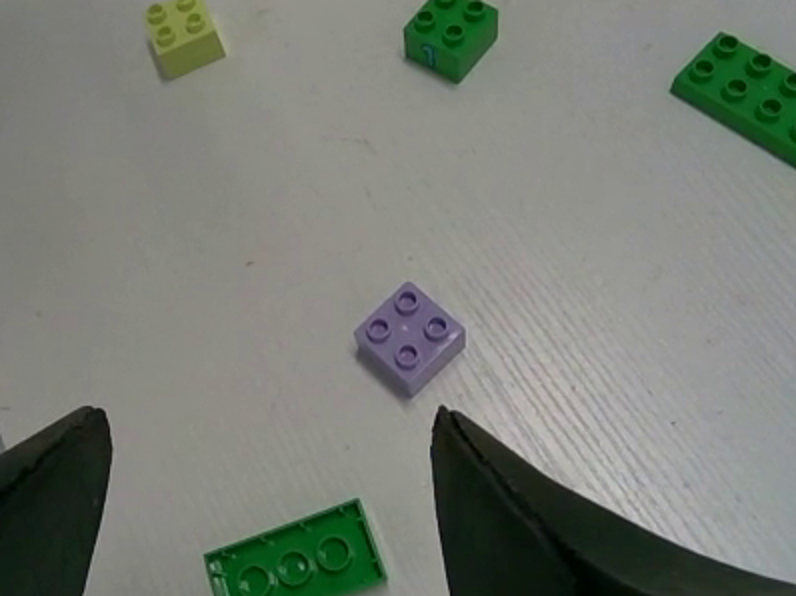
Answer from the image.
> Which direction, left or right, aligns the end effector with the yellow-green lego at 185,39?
Left
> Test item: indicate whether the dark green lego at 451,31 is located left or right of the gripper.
Right
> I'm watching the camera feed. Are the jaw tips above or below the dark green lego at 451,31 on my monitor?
Below
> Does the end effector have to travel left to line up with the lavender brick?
No
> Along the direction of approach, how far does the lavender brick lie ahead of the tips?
Approximately 0.114 m
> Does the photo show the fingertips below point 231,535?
No
